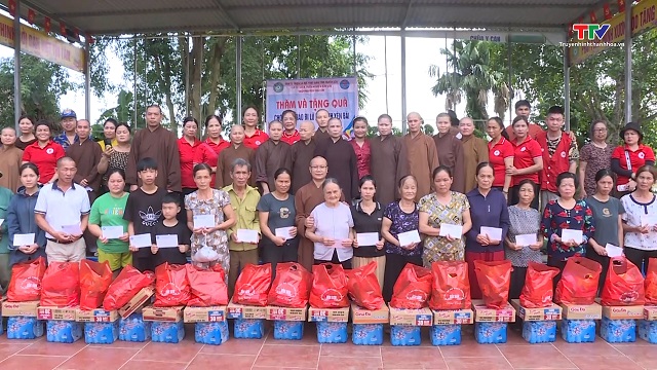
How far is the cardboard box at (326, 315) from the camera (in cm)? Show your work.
Edge pixels: (307, 314), (349, 314)
Real span: about 31.8 cm
Span in the image = 349 - 307 = 42 px
Focal length: about 510 px
Distance from the camera = focal length * real span / span in the image = 510 * 31.8 / 42 = 386.1 cm
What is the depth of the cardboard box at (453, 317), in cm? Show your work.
Edge pixels: (433, 318), (473, 316)
Real span: about 31.0 cm
Span in the image = sqrt((473 - 433)^2 + (318 - 316)^2) = 40 px
Distance from the camera = focal length * real span / span in the image = 510 * 31.0 / 40 = 395.2 cm
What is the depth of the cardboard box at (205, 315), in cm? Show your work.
Edge pixels: (182, 315), (227, 314)
Real span: about 33.9 cm
Span in the image = sqrt((227 - 182)^2 + (315 - 314)^2) = 45 px
Distance from the camera = focal length * real span / span in the image = 510 * 33.9 / 45 = 384.2 cm
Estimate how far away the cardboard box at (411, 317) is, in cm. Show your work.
Edge pixels: (389, 316), (432, 317)
Real span: about 32.9 cm
Span in the image = sqrt((432 - 389)^2 + (317 - 316)^2) = 43 px
Distance from the camera = focal length * real span / span in the image = 510 * 32.9 / 43 = 390.2 cm
